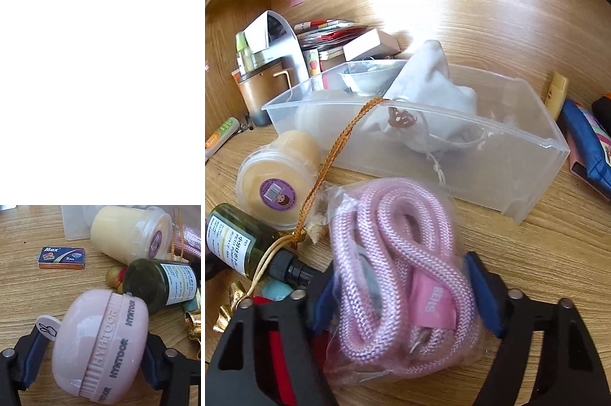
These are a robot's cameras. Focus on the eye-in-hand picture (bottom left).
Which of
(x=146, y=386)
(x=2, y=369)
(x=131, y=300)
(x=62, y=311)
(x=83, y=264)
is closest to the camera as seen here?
(x=2, y=369)

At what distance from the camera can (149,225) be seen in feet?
0.380

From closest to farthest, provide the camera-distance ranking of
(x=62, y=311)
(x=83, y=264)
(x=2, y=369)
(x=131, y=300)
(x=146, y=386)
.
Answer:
(x=2, y=369)
(x=131, y=300)
(x=146, y=386)
(x=62, y=311)
(x=83, y=264)

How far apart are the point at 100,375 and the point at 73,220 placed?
16.4 centimetres

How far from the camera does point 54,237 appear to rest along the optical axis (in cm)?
19.7

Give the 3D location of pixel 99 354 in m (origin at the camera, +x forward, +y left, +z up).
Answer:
(0.070, 0.000, -0.021)

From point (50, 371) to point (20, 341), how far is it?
3.7cm

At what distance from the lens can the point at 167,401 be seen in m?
0.053

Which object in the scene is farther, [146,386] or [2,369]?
[146,386]

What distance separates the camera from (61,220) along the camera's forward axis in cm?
22.3

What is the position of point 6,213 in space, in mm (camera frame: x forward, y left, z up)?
(235, 170, 161)

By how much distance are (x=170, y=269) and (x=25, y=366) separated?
10.4cm

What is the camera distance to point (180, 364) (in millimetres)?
71

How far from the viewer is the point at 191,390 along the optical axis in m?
0.105

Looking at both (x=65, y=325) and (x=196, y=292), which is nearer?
(x=65, y=325)

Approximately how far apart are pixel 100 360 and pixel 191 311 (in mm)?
93

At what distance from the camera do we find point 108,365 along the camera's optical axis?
0.069 meters

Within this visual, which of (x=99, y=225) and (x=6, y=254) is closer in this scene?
(x=99, y=225)

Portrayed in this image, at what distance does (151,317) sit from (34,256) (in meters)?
0.140

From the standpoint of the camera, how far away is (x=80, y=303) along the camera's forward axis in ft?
0.272

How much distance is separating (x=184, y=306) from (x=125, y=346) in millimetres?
96

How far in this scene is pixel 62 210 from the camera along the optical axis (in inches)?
6.12

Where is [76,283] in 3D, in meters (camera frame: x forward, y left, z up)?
(0.157, 0.023, 0.021)
